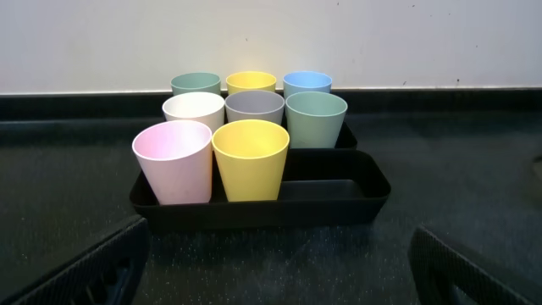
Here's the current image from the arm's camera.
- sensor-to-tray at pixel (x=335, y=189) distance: 0.33 meters
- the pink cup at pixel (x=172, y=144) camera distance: 0.29 meters
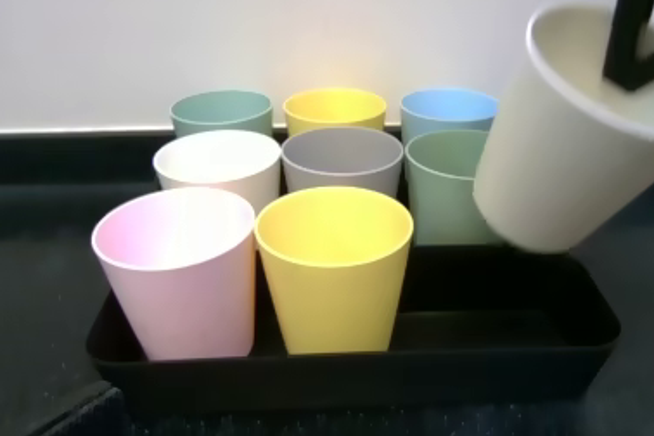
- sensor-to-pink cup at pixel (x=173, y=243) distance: 0.29 meters
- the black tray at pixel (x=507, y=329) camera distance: 0.33 meters
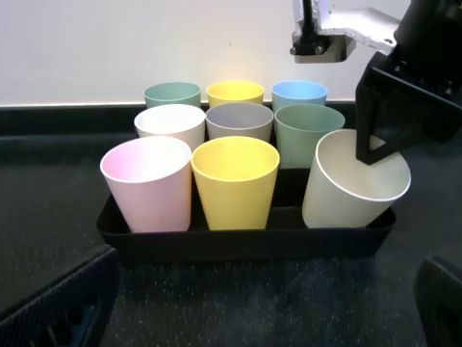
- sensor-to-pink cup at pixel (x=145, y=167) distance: 0.29 meters
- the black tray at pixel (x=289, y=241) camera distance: 0.26 meters
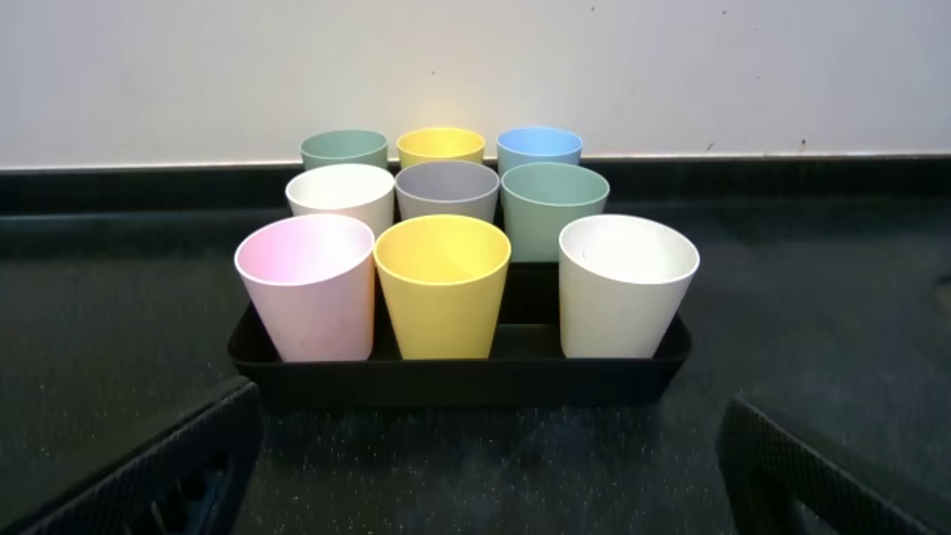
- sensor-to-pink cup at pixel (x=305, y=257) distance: 0.29 meters
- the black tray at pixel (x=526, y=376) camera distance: 0.26 meters
